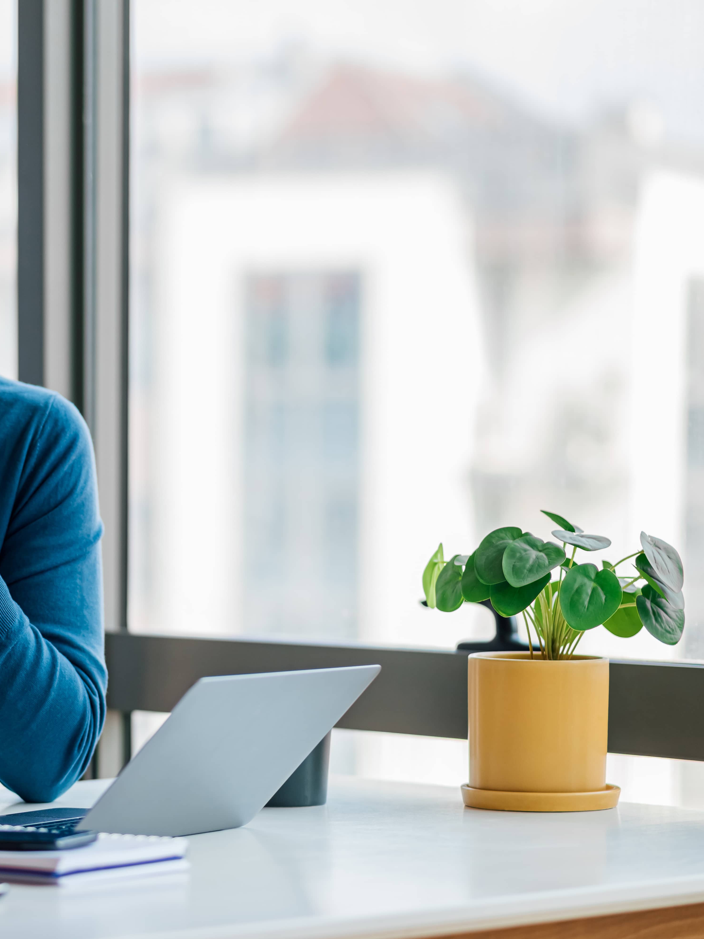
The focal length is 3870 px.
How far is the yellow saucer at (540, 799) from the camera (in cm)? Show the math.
Opposite edges: (462, 798), (619, 797)
Real size ≈ 12.0 cm
Size in pixels = √((619 - 462)² + (798 - 797)²) = 157 px
Distance = focal length · real size / size in pixels = 3870 · 12.0 / 157 = 295.8 cm
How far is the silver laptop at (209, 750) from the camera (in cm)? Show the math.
Opposite edges: (79, 826), (377, 667)
Real size ≈ 24.4 cm
Size in pixels = √((377 - 79)² + (826 - 667)²) = 338 px
Distance = focal length · real size / size in pixels = 3870 · 24.4 / 338 = 279.4 cm
